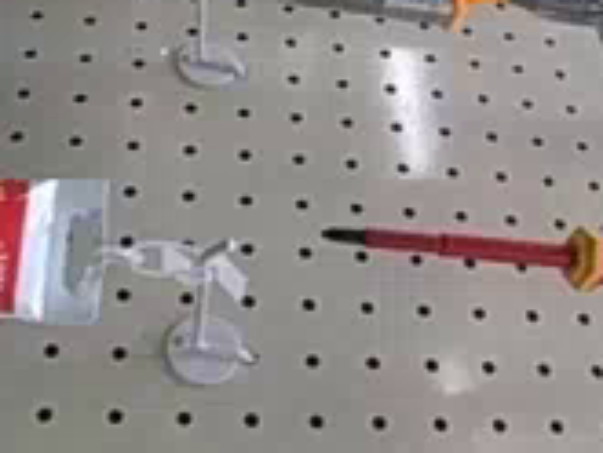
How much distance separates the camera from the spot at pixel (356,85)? 0.469 m.
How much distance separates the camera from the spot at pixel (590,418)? 0.381 m.
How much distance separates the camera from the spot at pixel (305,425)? 0.348 m.
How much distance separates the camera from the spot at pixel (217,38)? 0.466 m.
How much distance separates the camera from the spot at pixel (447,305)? 0.399 m.
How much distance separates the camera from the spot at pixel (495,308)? 0.404 m.
